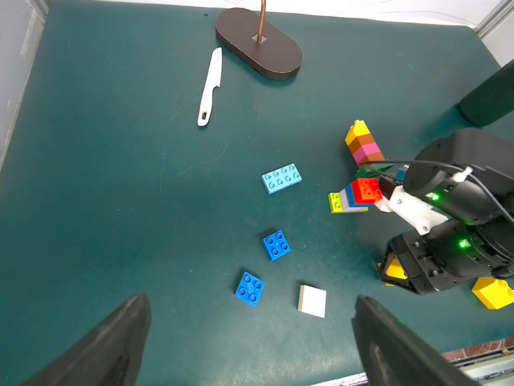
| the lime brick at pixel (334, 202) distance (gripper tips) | 12.0 in. |
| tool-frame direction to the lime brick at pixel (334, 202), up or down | Down. |
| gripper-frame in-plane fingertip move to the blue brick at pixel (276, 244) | Right by 1.4 in, down by 5.0 in. |
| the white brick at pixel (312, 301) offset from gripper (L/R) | Right by 3.3 in. |
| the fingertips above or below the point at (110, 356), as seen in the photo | Above. |
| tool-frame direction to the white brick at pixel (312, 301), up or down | Down. |
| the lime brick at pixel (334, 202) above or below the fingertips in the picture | Above. |
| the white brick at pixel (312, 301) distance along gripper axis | 5.3 in. |
